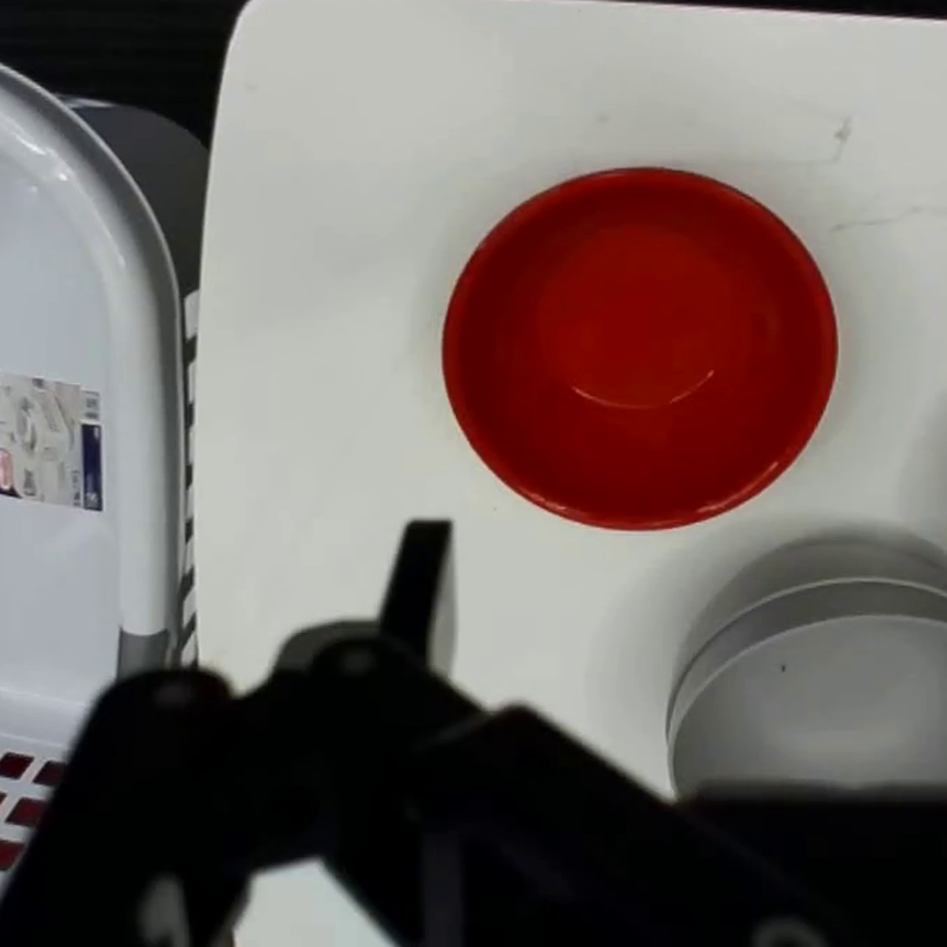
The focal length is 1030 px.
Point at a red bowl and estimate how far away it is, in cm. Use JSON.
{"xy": [640, 324], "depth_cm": 47.8}
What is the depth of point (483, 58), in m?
0.434
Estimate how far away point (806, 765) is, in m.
0.553
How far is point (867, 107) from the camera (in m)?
0.430
